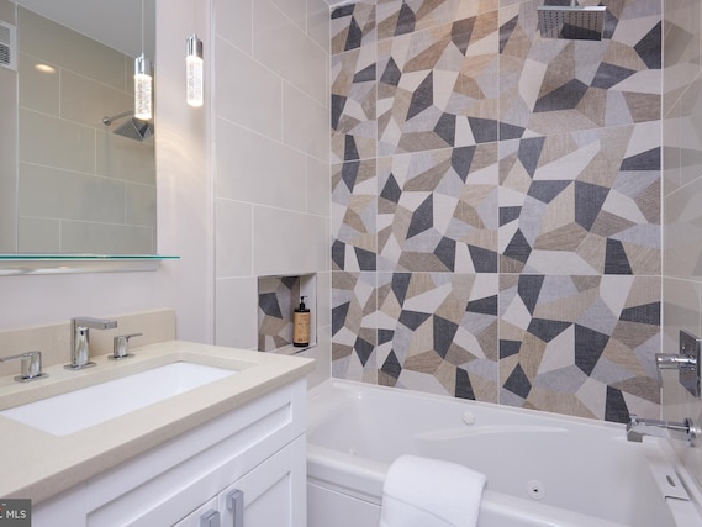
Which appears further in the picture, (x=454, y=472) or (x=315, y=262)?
(x=315, y=262)

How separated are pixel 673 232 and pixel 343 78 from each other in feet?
5.43

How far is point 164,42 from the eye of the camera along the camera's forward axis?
1266mm

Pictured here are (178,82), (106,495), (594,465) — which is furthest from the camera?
(594,465)

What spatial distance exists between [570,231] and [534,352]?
0.55 m

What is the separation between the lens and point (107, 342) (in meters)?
1.08

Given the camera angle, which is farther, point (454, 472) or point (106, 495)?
point (454, 472)

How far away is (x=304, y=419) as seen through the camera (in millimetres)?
1032

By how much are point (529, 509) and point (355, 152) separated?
1.70m

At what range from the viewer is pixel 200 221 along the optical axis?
4.55 ft

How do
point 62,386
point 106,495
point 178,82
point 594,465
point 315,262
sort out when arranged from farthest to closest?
point 315,262
point 594,465
point 178,82
point 62,386
point 106,495

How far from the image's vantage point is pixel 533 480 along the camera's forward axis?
1.64 metres

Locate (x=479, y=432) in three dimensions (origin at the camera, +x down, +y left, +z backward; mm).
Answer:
(751, -568, -1766)

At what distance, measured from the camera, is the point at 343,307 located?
84.6 inches

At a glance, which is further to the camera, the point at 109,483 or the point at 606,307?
the point at 606,307

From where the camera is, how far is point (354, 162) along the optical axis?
212cm

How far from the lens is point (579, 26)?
147 cm

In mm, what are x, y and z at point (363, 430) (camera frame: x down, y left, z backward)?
(813, -58, -1924)

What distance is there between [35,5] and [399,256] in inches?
62.6

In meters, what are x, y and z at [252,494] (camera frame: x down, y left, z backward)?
(0.50, 0.21, -0.84)

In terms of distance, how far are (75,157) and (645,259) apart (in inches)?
79.0

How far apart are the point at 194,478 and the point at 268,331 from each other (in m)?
1.16

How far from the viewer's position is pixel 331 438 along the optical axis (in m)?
1.76
